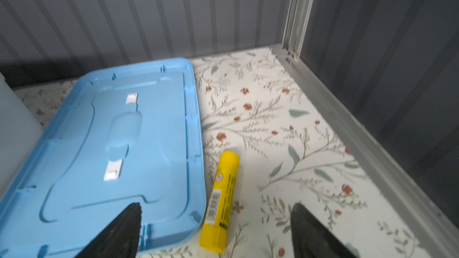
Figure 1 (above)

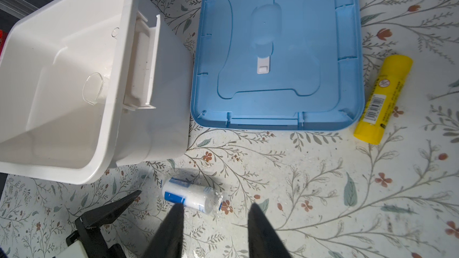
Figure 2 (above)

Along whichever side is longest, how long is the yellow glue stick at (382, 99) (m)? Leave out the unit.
0.099
